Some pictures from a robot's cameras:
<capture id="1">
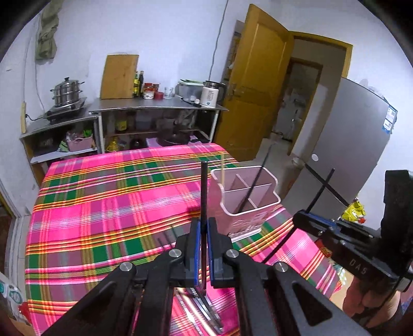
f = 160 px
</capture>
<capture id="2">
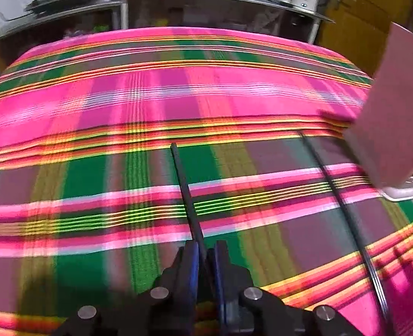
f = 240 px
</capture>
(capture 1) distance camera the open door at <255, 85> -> It's about 56.7 in away.
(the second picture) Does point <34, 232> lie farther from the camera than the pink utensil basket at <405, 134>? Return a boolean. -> False
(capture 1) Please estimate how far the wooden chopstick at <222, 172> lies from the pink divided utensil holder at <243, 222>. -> Roughly 4.4 in in a straight line.
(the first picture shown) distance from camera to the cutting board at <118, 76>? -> Roughly 41.4 in from the viewpoint.
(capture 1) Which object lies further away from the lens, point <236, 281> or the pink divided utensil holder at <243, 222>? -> the pink divided utensil holder at <243, 222>
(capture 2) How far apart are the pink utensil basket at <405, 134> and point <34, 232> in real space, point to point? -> The distance is about 11.3 in.
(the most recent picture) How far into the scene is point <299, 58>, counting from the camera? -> 14.9 in.
